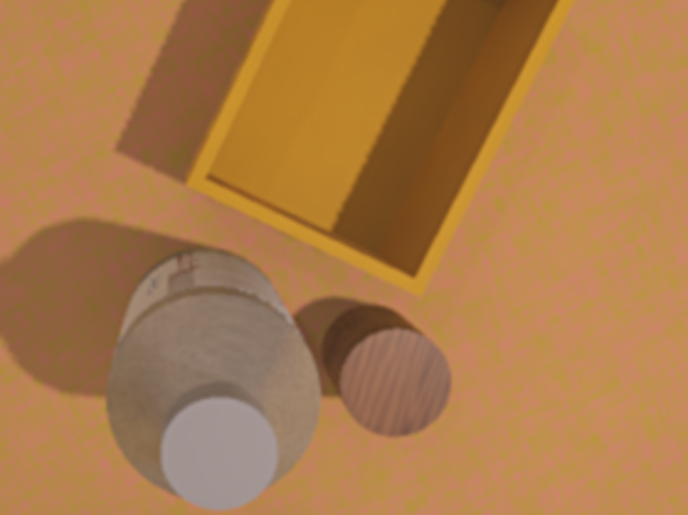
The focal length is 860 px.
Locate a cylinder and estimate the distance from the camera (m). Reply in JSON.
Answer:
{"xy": [385, 370], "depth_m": 0.329}

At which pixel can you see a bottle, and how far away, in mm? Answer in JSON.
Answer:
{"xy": [210, 380], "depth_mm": 233}

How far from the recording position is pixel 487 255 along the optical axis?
1.236ft

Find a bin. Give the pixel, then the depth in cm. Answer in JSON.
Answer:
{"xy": [388, 65], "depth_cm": 35.4}

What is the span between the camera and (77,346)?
13.78 inches

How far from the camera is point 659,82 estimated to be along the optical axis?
1.243 ft

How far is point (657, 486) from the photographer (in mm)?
407
